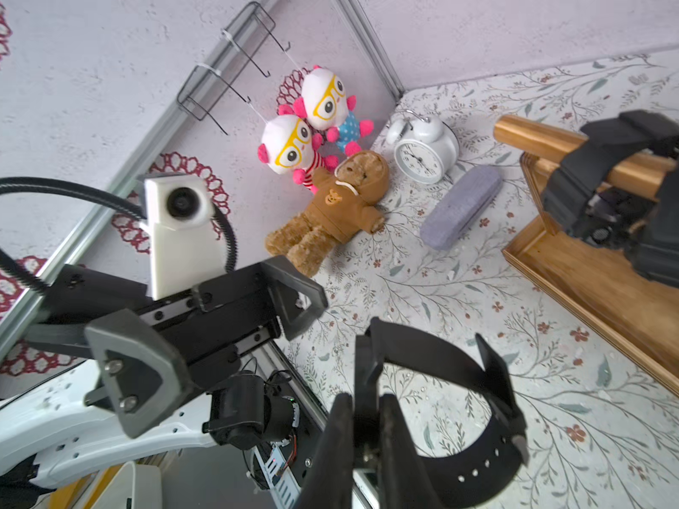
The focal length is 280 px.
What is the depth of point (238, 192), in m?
0.644
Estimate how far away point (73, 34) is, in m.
0.440
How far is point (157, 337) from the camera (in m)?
0.143
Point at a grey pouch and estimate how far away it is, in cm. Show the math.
Pixel: (475, 189)
Opposite edges: (427, 244), (495, 168)
Apparent span = sqrt((495 - 427)^2 + (244 - 168)^2) = 102 px
Physical span: about 15.9 cm
Distance = focal length * physical span / apparent span = 280 * 15.9 / 102 = 43.6 cm
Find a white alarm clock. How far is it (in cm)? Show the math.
Pixel: (424, 140)
Opposite edges: (394, 121), (448, 169)
Apparent span = sqrt((448 - 394)^2 + (169 - 121)^2) = 72 px
Physical span: about 12.3 cm
Distance = focal length * physical span / apparent span = 280 * 12.3 / 72 = 47.8 cm
